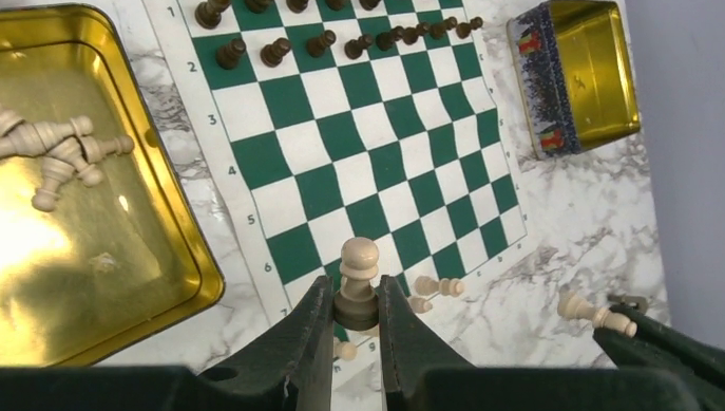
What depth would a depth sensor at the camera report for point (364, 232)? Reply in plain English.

Point (364, 232) lies at roughly 38.7 cm from the camera.

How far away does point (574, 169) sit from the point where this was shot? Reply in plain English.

The camera sees point (574, 169) at a depth of 59.0 cm.

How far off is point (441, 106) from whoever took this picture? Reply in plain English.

The camera depth at point (441, 106) is 45.4 cm.

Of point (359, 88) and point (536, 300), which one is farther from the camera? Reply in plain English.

Of the pair point (536, 300) and point (359, 88), the one farther out is point (536, 300).

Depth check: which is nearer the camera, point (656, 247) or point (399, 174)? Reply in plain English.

For point (656, 247) versus point (399, 174), closer to the camera is point (399, 174).

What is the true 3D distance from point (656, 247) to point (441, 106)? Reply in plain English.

The distance separating point (656, 247) and point (441, 106) is roughly 50.4 cm.

